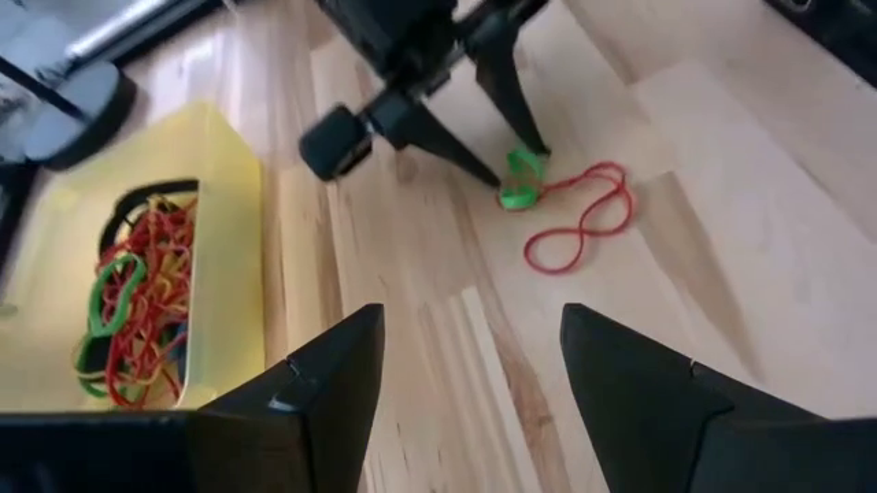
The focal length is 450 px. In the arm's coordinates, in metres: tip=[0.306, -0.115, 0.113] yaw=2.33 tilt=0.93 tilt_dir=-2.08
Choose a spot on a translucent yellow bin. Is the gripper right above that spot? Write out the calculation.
Translucent yellow bin: at (189, 145)
Going straight down, the gripper lands at: (561, 411)
Gap right in the picture ≈ -0.270 m
Gap up in the picture ≈ 0.221 m
Picture right, in the arm's axes = (cos(yaw), sin(yaw)) = (cos(2.33), sin(2.33)) = (-0.688, 0.725)
Picture up, in the arm's axes = (-sin(yaw), cos(yaw)) = (-0.725, -0.688)
Move = gap right × picture right + gap up × picture up = -0.270 × (-0.688, 0.725) + 0.221 × (-0.725, -0.688) = (0.026, -0.348) m
Goal = tip + move = (0.306, -0.115) + (0.026, -0.348) = (0.332, -0.463) m
Length of the move = √(0.026² + (-0.348)²) = 0.349 m
Lined up (within 0.02 m)? 0.349 ≥ 0.02, so no
